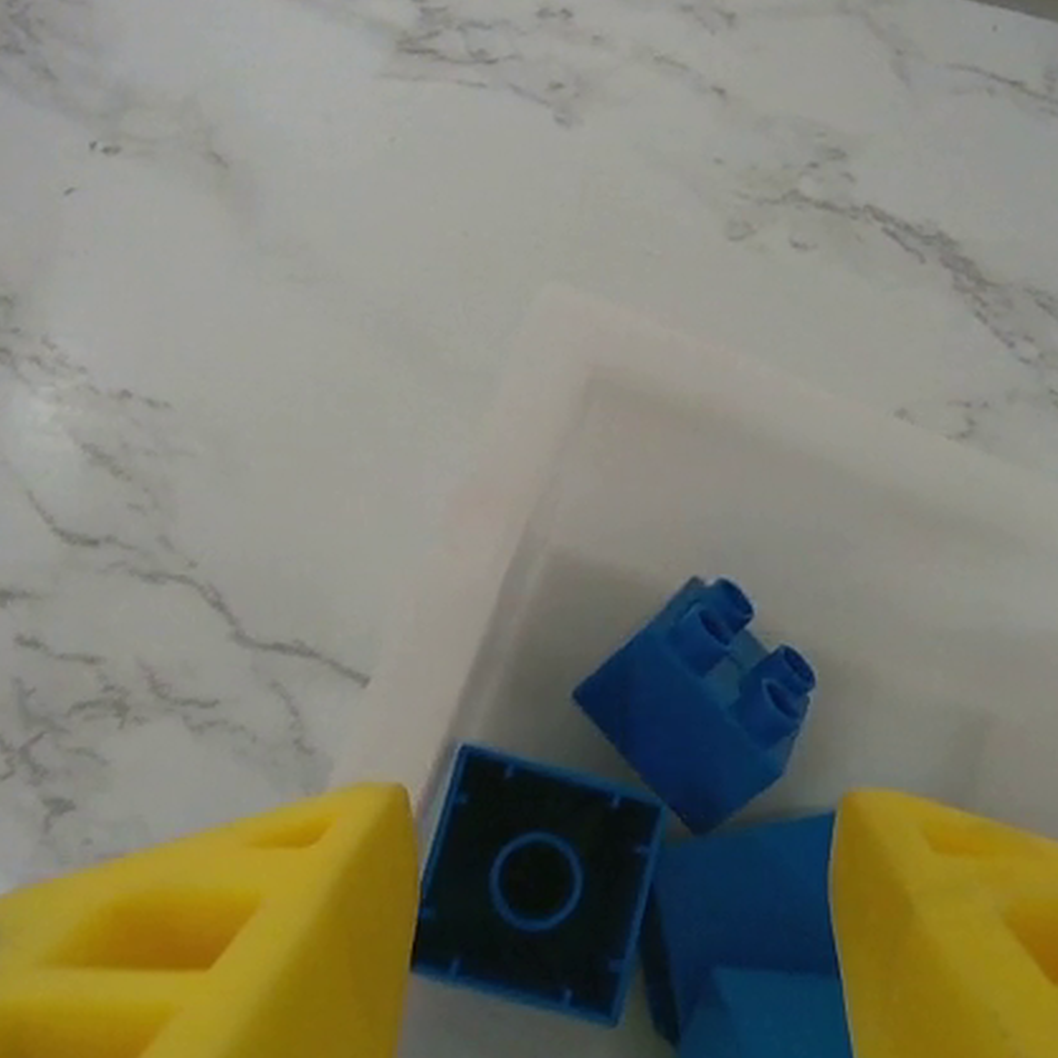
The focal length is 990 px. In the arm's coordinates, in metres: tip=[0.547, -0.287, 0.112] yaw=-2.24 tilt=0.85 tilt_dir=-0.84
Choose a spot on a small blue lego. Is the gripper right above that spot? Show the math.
Small blue lego: pixel (702, 704)
Where the gripper would land: (560, 842)
Offset right in the picture ≈ 0.025 m
Offset up in the picture ≈ 0.023 m
Picture right, in the arm's axes = (cos(yaw), sin(yaw)) = (cos(-2.24), sin(-2.24)) = (-0.620, -0.784)
Picture up, in the arm's axes = (-sin(yaw), cos(yaw)) = (0.784, -0.620)
Move = offset right × picture right + offset up × picture up = 0.025 × (-0.620, -0.784) + 0.023 × (0.784, -0.620) = (0.003, -0.034) m
Goal = tip + move = (0.547, -0.287) + (0.003, -0.034) = (0.550, -0.321) m
Length of the move = √(0.003² + (-0.034)²) = 0.034 m
Lined up (within 0.02 m)? 0.034 ≥ 0.02, so no
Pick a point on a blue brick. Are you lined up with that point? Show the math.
Blue brick: pixel (740, 894)
Where the gripper would land: (560, 842)
Offset right in the picture ≈ 0.028 m
Offset up in the picture ≈ -0.007 m
Picture right, in the arm's axes = (cos(yaw), sin(yaw)) = (cos(-2.24), sin(-2.24)) = (-0.620, -0.784)
Picture up, in the arm's axes = (-sin(yaw), cos(yaw)) = (0.784, -0.620)
Move = offset right × picture right + offset up × picture up = 0.028 × (-0.620, -0.784) + (-0.007) × (0.784, -0.620) = (-0.023, -0.018) m
Goal = tip + move = (0.547, -0.287) + (-0.023, -0.018) = (0.524, -0.305) m
Length of the move = √((-0.023)² + (-0.018)²) = 0.029 m
Lined up (within 0.02 m)? 0.029 ≥ 0.02, so no
